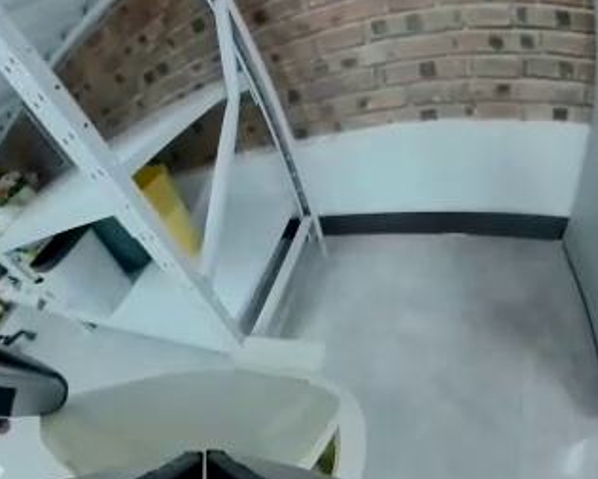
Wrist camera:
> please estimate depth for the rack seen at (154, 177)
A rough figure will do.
82 centimeters.
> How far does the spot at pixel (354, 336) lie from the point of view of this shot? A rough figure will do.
78 centimeters.
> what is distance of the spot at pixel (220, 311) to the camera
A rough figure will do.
53 centimeters.
